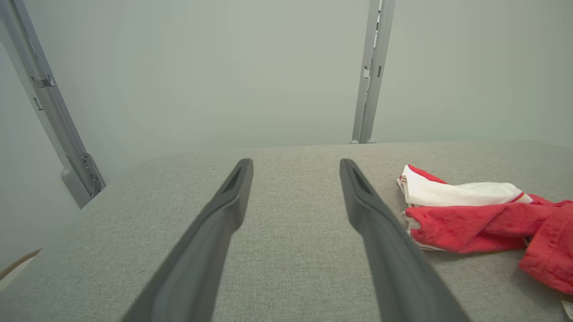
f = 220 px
- At what distance from the camera does the spot at (x=388, y=94) appear?
Options: 0.740 metres | 0.454 metres
- 0.740 metres
- Give me the depth of the garment at (x=474, y=218).
Options: 0.377 metres | 0.221 metres
- 0.221 metres
- Tell me the distance from the camera to the spot at (x=228, y=27).
Options: 0.618 metres | 1.199 metres
- 0.618 metres
- Can you tell how far the spot at (x=127, y=234) is from the camera?
Options: 0.131 metres | 0.278 metres
- 0.278 metres
- What distance is the spot at (x=303, y=211) from the camera at?
Options: 0.898 metres | 0.299 metres | 0.431 metres | 0.622 metres
- 0.299 metres
- What depth does the camera see the spot at (x=161, y=108) at?
Options: 0.713 metres | 1.061 metres
- 0.713 metres
